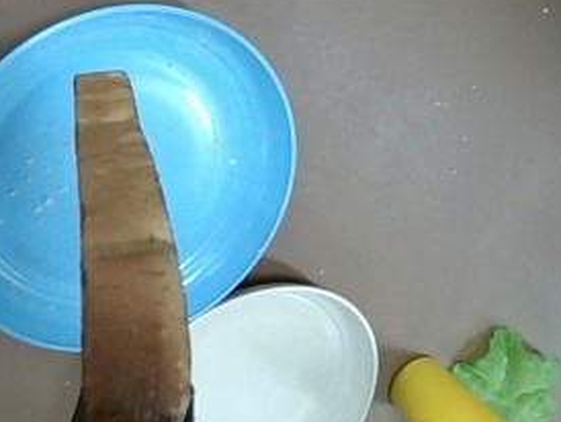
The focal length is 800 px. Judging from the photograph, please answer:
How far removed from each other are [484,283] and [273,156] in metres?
0.260

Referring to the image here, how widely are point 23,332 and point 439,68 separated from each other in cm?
30.2

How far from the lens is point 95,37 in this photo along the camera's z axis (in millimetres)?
378

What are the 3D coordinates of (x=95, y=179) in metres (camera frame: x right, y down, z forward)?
(-0.039, -0.007, 0.163)

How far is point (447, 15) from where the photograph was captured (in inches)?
19.72

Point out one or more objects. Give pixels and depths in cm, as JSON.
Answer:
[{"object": "bare blue plate", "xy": [7, 203], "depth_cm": 39.6}, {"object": "bread slice", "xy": [130, 242], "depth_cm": 14.4}]

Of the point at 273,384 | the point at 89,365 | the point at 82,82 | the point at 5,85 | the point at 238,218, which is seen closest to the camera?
the point at 89,365

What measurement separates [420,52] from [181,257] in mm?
197

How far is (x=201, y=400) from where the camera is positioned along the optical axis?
1.750ft

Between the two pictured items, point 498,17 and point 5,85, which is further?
point 498,17

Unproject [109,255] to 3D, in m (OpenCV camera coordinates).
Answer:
(-0.031, 0.008, 0.142)

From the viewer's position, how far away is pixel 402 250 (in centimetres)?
57.8

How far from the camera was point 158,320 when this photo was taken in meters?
0.134

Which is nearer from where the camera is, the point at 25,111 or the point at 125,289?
the point at 125,289

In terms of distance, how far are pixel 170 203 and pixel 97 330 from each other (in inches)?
12.39

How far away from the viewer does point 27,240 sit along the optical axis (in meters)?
0.411

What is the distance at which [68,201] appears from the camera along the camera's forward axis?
1.360 ft

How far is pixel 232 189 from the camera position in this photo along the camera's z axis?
463mm
